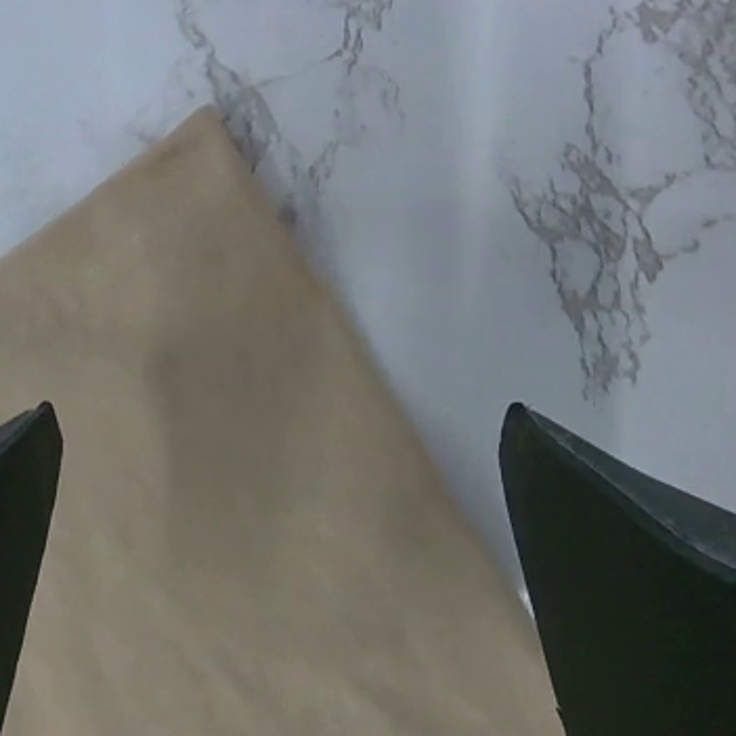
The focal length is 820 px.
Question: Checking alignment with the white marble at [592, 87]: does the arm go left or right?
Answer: It's right for the white marble at [592, 87].

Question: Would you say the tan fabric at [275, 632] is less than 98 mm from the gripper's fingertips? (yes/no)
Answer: yes

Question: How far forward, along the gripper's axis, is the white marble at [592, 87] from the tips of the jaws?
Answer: Estimated 6.7 cm.

